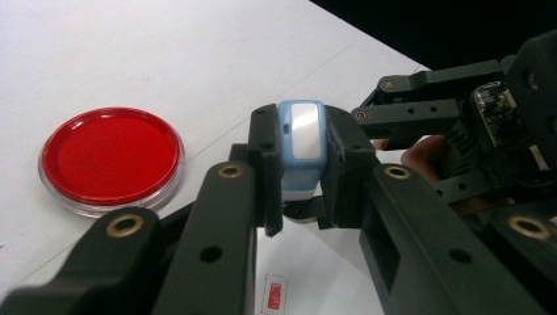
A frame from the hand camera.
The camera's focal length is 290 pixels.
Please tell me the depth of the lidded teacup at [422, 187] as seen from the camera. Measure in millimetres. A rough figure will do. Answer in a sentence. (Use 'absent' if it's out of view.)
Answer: absent
Please report the distance between the lens and the red dish at [109, 159]. Measure in millimetres. A rough figure will do. Tell me briefly. (Use 'absent' if it's out of view.)
Answer: Estimated at 173mm.
How much distance separates the camera from pixel [79, 28] in millimetres? A rough figure will do. Answer in a sentence.
Answer: I'd say 258mm.
